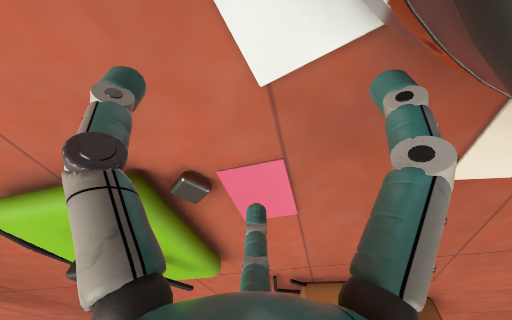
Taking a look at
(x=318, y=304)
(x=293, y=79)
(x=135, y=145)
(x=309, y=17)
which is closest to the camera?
(x=318, y=304)

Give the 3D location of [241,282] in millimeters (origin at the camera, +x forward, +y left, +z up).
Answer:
(106, 7, -63)

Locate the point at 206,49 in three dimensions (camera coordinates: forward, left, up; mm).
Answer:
(192, 46, 102)

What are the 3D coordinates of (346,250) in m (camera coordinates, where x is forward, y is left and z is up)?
(0.481, -0.209, -0.209)

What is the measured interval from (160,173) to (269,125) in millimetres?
179

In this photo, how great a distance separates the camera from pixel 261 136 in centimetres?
25.9

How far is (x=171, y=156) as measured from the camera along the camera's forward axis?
0.932 feet

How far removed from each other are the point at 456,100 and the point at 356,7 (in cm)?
15.8

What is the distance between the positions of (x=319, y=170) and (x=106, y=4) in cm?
28.7

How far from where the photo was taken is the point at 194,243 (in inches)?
15.44

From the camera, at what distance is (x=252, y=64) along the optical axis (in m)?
0.195

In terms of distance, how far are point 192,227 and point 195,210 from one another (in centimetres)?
6.4

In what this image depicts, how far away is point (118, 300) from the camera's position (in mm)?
42

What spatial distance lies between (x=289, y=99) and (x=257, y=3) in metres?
0.091

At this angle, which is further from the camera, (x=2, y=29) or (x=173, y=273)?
(x=173, y=273)

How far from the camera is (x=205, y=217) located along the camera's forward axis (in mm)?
390

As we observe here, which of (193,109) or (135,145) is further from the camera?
(135,145)

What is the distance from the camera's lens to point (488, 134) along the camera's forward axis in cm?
24.7

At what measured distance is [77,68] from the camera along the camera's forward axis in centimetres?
20.5

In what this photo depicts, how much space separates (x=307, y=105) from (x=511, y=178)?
34.1 centimetres

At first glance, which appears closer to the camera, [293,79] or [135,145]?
[293,79]

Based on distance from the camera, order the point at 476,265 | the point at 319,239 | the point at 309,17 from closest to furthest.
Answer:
the point at 309,17
the point at 319,239
the point at 476,265

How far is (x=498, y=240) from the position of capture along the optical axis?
440mm
